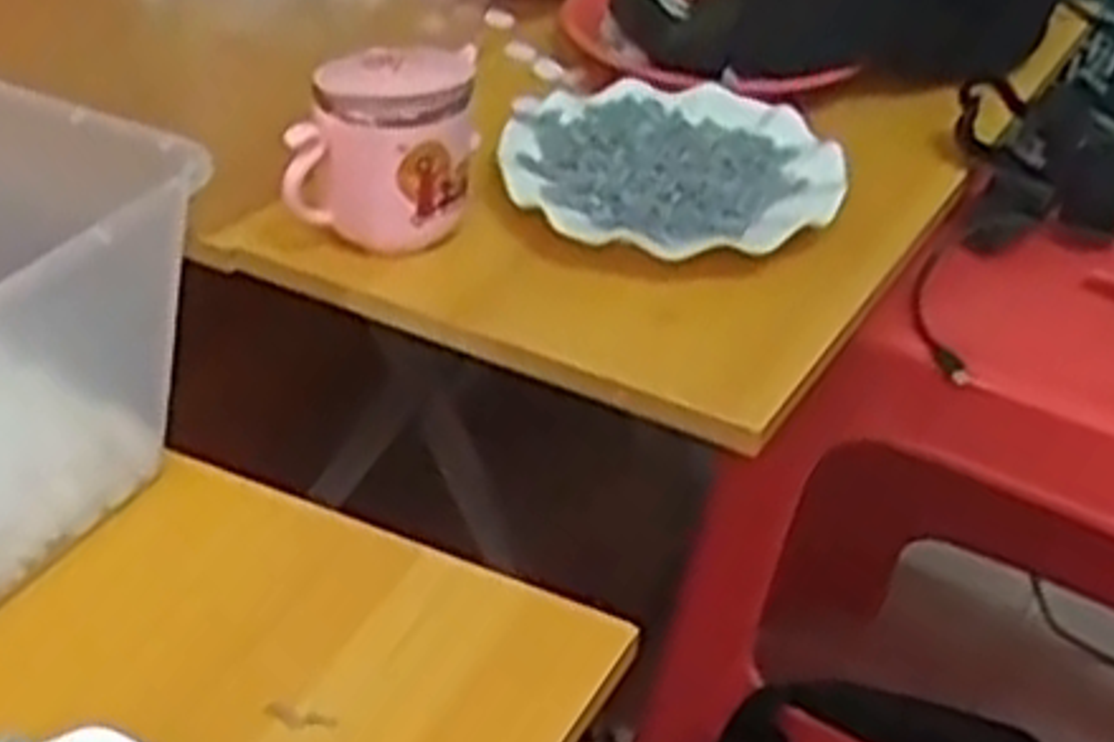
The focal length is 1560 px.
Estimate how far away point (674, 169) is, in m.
0.861
